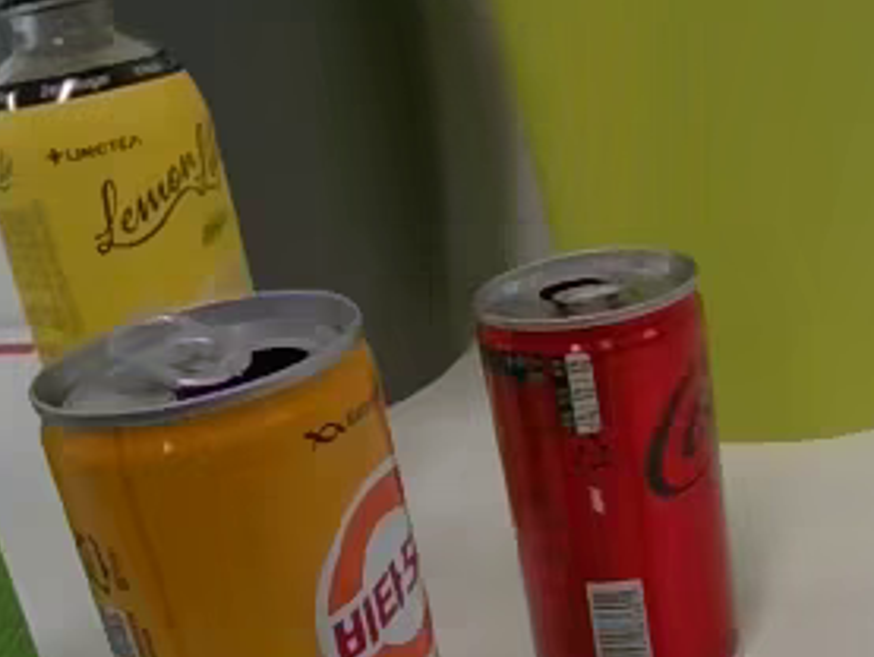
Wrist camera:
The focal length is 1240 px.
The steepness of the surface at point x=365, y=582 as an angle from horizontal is 90°.
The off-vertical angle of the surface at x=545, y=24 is 7°.
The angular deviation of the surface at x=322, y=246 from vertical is 6°.
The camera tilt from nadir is 72°.
